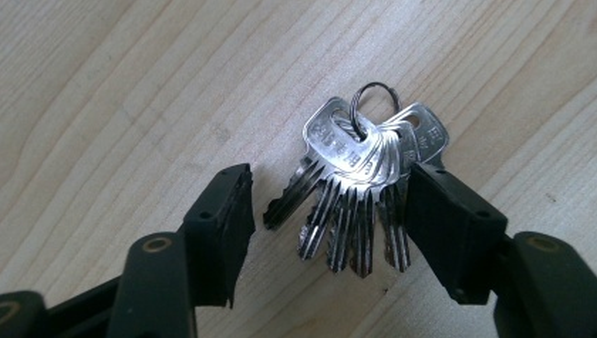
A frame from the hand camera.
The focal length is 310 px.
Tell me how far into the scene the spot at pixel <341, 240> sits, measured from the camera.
0.106 meters.
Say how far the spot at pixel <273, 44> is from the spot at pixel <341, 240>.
0.074 meters.
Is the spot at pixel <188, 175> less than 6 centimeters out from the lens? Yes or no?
No.
